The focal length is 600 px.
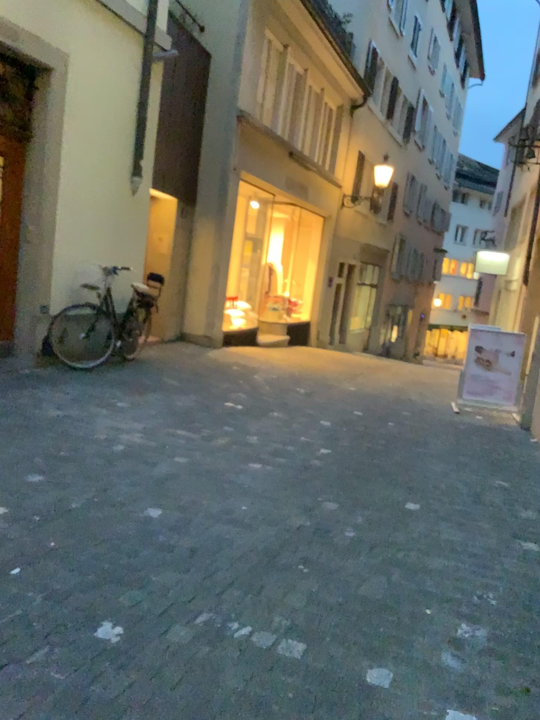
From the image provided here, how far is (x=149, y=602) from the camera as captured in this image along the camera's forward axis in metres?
2.31

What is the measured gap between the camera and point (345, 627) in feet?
7.46

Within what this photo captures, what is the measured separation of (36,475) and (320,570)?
5.66ft

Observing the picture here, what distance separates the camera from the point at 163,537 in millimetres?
2865

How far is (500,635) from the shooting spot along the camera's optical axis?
91.9 inches

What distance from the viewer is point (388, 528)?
3.25 metres

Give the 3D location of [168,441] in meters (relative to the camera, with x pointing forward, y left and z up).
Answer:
(4.36, 0.72, -0.65)

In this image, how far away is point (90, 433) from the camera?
4.27m

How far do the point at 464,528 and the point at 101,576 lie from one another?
199cm

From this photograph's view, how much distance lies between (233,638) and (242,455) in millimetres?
2127

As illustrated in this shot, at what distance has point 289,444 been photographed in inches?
183

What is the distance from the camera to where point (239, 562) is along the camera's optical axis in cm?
269

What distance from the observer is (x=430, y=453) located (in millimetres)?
4875

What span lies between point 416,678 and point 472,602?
64 cm

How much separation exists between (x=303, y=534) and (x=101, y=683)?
1.39 metres

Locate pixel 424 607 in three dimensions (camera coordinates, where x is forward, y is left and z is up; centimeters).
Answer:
(247, -64, -104)

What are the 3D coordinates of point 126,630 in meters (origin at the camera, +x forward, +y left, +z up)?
(2.13, 0.50, -0.98)
